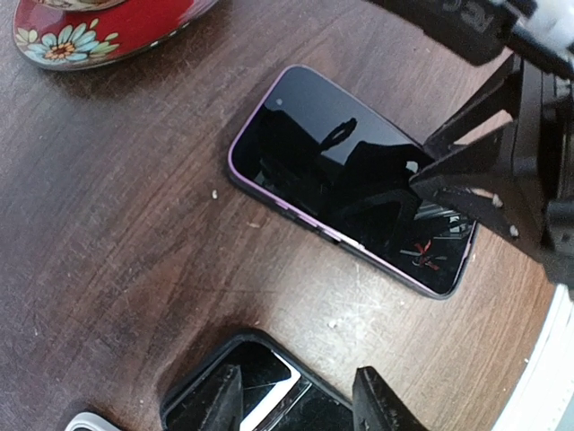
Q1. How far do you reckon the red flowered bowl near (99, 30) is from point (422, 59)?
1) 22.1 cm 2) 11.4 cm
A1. 1) 22.1 cm

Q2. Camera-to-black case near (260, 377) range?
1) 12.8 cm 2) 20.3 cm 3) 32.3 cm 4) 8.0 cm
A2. 1) 12.8 cm

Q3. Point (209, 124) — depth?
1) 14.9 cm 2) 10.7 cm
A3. 1) 14.9 cm

